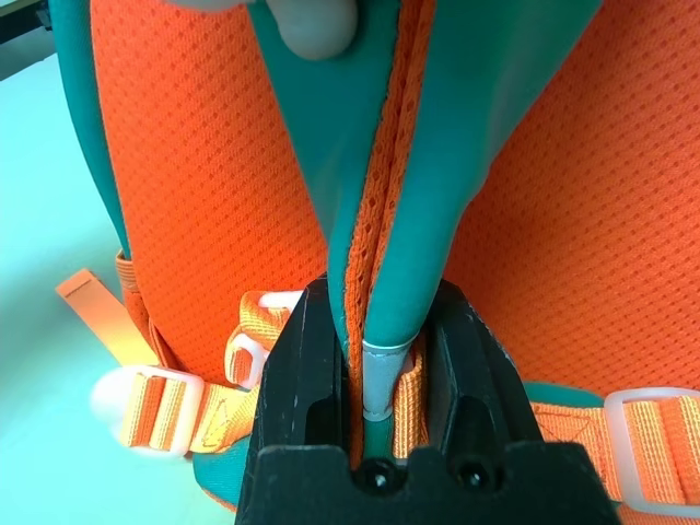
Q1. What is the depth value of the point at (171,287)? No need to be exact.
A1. Looks like 15 centimetres.

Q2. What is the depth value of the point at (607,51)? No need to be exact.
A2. Looks like 9 centimetres.

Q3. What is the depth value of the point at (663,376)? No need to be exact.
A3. Looks like 12 centimetres.

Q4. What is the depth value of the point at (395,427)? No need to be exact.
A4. Looks like 10 centimetres.

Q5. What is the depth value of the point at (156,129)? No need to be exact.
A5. Looks like 12 centimetres.

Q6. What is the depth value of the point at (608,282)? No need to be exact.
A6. Looks like 11 centimetres.

